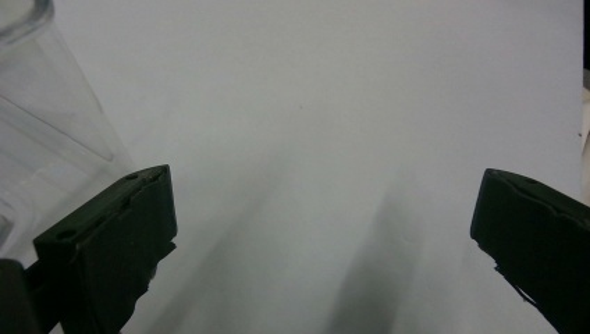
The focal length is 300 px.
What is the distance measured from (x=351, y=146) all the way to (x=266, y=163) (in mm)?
44

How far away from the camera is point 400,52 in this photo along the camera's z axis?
0.653 feet

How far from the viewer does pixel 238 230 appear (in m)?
0.121

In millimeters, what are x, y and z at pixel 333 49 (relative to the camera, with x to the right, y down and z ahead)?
(24, -74, 190)

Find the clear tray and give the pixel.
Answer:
(42, 125)

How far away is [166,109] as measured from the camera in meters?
0.147

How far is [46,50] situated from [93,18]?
3.4 centimetres

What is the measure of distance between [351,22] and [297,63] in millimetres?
61

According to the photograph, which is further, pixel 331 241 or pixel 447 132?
pixel 447 132

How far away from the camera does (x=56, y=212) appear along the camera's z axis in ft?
0.372

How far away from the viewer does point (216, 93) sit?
0.157 metres

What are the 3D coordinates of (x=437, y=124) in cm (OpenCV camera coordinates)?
(8.0, -2.4, 16.9)

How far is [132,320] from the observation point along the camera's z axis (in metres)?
0.100

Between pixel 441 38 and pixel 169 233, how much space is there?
221mm

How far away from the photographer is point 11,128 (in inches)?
5.08

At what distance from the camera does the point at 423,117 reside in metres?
0.170

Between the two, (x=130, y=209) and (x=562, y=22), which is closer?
(x=130, y=209)

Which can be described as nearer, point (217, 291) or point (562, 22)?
point (217, 291)
